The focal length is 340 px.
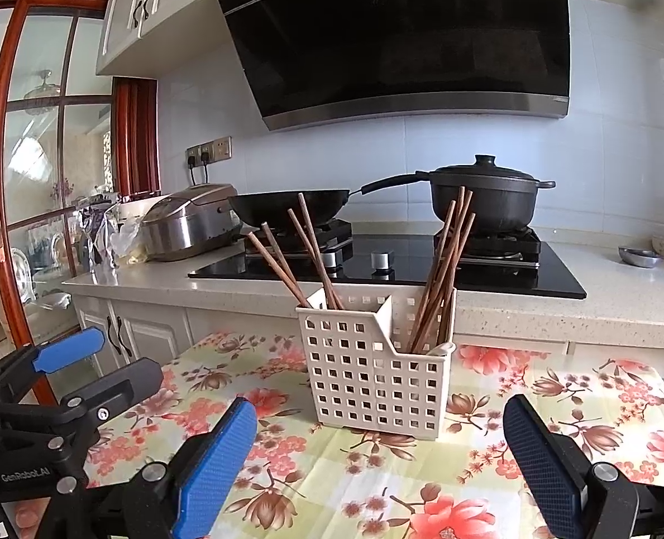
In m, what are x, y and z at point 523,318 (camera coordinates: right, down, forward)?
(0.248, 0.060, 0.396)

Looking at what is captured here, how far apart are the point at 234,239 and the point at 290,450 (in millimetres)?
914

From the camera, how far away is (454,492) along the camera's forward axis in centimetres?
24.8

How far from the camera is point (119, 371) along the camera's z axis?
5.11 inches

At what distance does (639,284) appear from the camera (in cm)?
45.7

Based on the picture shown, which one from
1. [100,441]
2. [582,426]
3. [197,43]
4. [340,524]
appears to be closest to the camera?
[340,524]

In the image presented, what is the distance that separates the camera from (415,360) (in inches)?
11.77

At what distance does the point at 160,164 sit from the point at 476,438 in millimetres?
1671

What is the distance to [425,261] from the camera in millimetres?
663

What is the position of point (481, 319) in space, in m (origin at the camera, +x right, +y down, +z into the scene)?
(0.197, 0.065, 0.423)

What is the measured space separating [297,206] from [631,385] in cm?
70.7

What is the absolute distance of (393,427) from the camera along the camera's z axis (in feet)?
1.092

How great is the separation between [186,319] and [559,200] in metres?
1.029

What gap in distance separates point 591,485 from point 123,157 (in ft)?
5.865

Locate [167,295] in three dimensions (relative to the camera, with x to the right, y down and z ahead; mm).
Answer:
(-366, 47, 703)

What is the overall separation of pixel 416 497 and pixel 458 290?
1.052 ft

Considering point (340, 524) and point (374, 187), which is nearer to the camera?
point (340, 524)

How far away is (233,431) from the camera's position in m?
0.094

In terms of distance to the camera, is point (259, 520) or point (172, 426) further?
point (172, 426)

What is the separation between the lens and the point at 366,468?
29.7cm

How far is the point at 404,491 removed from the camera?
0.262m

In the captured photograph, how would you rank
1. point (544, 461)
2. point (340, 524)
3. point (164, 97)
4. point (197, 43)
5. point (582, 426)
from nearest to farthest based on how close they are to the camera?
point (544, 461) < point (340, 524) < point (582, 426) < point (197, 43) < point (164, 97)

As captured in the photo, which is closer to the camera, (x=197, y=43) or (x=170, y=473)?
(x=170, y=473)
